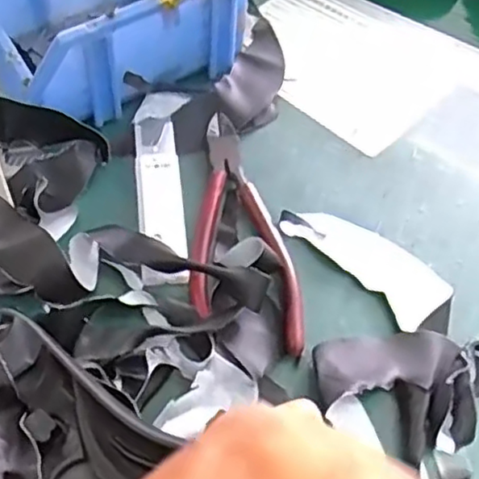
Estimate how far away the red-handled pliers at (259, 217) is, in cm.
36.0
